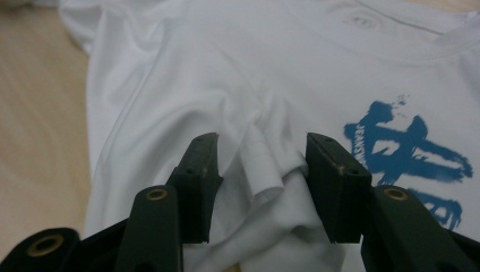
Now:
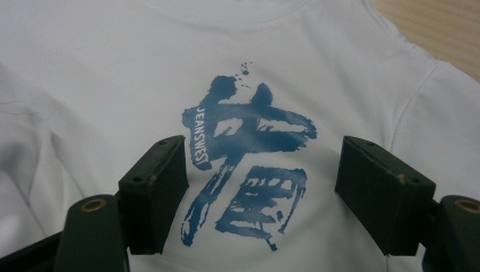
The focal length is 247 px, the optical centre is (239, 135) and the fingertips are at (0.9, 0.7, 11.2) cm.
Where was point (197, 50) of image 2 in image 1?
[357, 75]
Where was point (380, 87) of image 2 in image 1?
out of view
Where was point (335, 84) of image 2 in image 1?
out of view
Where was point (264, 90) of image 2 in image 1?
[419, 122]
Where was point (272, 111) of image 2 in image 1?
[427, 143]
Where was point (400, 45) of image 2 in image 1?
out of view
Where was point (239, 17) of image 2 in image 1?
[396, 53]
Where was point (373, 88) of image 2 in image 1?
out of view
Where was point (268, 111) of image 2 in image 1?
[424, 143]
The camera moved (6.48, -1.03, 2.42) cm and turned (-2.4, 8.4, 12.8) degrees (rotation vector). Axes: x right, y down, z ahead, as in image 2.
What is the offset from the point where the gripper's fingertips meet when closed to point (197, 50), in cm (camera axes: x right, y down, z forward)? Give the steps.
Match in image 1: (357, 75)
Lens distortion: small
Corrected for the turn = (357, 75) rotated by (2.4, -8.4, -12.8) degrees = (300, 48)
Parallax in x = 300 − 197 = 103 px
Pixels from centre = 300 − 239 = 61 px
Depth = (focal length × move right − pixels from centre × move ahead) ÷ parallax = (247 × 6.48 − 61 × 2.42) ÷ 103 = (1600.56 − 147.62) ÷ 103 = 1452.94 ÷ 103 = 14.1 cm
Right of the camera = (x − centre x) × depth ÷ focal length = (197 − 239) × 14.1 ÷ 247 = -2.4 cm
Down from the camera = (y − centre y) × depth ÷ focal length = (50 − 135) × 14.1 ÷ 247 = -4.9 cm
Offset = (right, down, depth) − fingertips = (-2.4, -4.9, 14.1) − (0.9, 0.7, 11.2) = (-3.3, -5.6, 2.9) cm
If I closed now, would that point be between the fingertips? no
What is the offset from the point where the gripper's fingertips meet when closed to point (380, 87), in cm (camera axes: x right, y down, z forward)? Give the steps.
Match in image 1: out of view, so can't triangulate
Depth by eye ≈ 12.8 cm
Right of the camera = (x − centre x) × depth ÷ focal length = (380 − 239) × 12.8 ÷ 247 = 7.3 cm
Down from the camera = (y − centre y) × depth ÷ focal length = (87 − 135) × 12.8 ÷ 247 = -2.5 cm
Offset = (right, down, depth) − fingertips = (7.3, -2.5, 12.8) − (0.9, 0.7, 11.2) = (6.4, -3.2, 1.6) cm
If I closed now, would that point be between the fingertips? no
